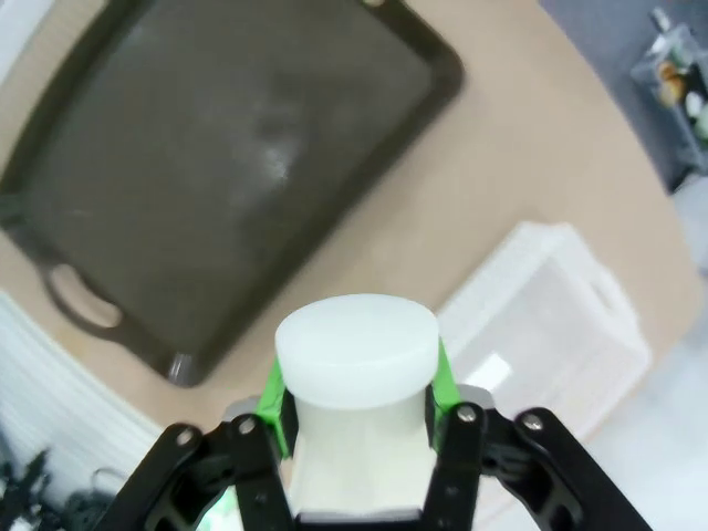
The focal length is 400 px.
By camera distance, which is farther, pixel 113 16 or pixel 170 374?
pixel 170 374

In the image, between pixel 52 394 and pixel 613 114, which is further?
pixel 52 394

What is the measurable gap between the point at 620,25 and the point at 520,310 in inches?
59.96

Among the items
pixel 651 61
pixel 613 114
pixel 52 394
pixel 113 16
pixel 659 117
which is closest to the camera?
pixel 113 16

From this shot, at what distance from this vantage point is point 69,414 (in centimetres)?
53.7

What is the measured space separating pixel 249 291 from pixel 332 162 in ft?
0.45

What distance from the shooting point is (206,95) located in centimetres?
29.6

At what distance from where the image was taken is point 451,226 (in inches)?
14.05

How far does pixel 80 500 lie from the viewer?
0.59 m

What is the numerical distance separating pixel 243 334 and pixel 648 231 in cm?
46.1

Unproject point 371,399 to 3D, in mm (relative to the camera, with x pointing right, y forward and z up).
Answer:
(4, 111, -36)

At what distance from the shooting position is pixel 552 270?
1.247ft

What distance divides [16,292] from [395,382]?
0.44 meters

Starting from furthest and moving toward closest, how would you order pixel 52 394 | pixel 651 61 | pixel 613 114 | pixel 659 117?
pixel 659 117 > pixel 651 61 > pixel 52 394 > pixel 613 114

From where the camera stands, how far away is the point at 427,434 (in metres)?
0.12

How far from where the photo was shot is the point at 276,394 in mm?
121

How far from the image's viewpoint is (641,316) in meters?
0.42

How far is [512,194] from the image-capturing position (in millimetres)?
353

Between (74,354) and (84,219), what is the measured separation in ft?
0.51

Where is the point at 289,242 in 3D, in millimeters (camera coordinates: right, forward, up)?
(-57, 342, 28)

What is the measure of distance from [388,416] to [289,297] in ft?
0.85

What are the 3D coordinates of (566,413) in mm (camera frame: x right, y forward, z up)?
(238, 390, -155)

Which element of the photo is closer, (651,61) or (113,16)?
(113,16)
